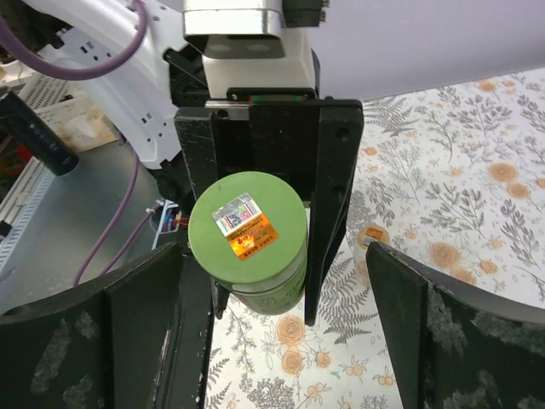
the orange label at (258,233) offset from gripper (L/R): left: 0.2 inches
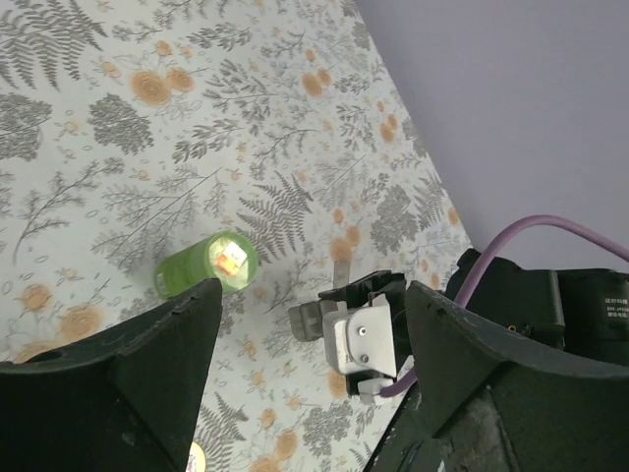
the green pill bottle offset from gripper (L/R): left: 2.7 inches
